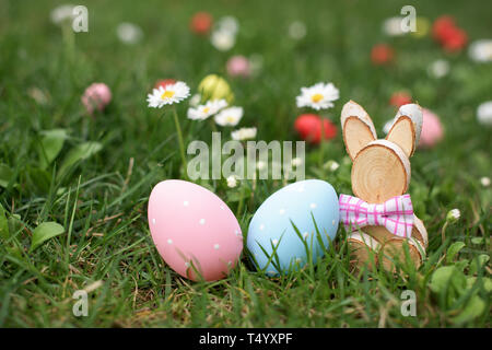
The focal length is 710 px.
Input: How wide does the pink easter egg @ (194, 230) measure? Measure in mm. Leave out the unit.
Output: 43
Input: Is the bunny ear @ (356, 128)'s width bigger than 37 millimeters? Reply YES or NO.
Output: NO
Input: Give me the range from the camera to the pink easter egg @ (194, 230). Measure in mm. Leave out the unit.
Output: 363
Input: What's the biggest dimension of the blue easter egg @ (284, 231)? Measure in mm. Leave out the unit.
Output: 57
Input: What's the spatial distance between the pink easter egg @ (194, 230) and the wooden bunny figure @ (381, 188)? Measure in mm. Leave out the unit.
Output: 100
